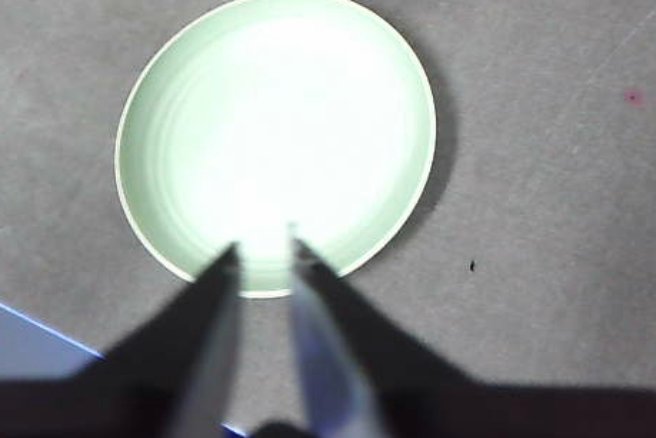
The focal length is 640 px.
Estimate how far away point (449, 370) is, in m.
0.083
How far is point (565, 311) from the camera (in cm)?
33.2
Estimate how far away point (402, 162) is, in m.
0.377
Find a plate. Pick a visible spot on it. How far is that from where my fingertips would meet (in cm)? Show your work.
Where the fingertips would meet: pixel (268, 257), depth ≈ 13.4 cm
Plate: pixel (277, 123), depth ≈ 41.2 cm
Ahead = object depth − fingertip depth = 41.2 − 13.4 = 27.8 cm
Right of the fingertips ≈ 0.6 cm
Down from the fingertips ≈ -3.2 cm
Total distance = √(ahead² + right² + down²) = √(27.8² + 0.6² + (-3.2)²) = 28.0 cm
